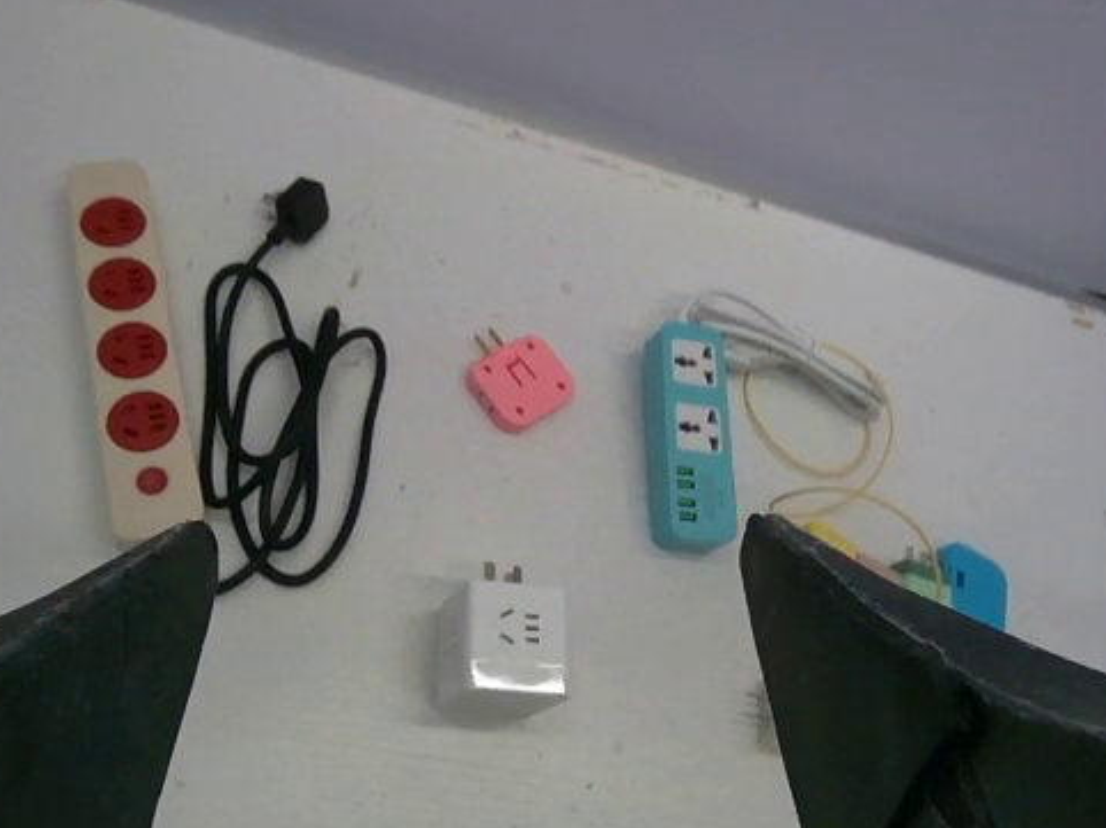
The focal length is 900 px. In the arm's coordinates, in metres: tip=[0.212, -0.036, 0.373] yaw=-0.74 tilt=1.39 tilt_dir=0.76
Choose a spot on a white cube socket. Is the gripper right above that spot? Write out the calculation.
White cube socket: at (503, 627)
Spot straight below the gripper: (253, 785)
Offset right in the picture ≈ 0.112 m
Offset up in the picture ≈ 0.075 m
Picture right, in the arm's axes = (cos(yaw), sin(yaw)) = (cos(-0.74), sin(-0.74)) = (0.738, -0.674)
Picture up, in the arm's axes = (-sin(yaw), cos(yaw)) = (0.674, 0.738)
Move = offset right · picture right + offset up · picture up = 0.112 · (0.738, -0.674) + 0.075 · (0.674, 0.738) = (0.133, -0.020) m
New position = tip + move = (0.212, -0.036) + (0.133, -0.020) = (0.345, -0.056) m
Length of the move = √(0.133² + (-0.020)²) = 0.134 m
Lined up (within 0.02 m)? 0.134 ≥ 0.02, so no
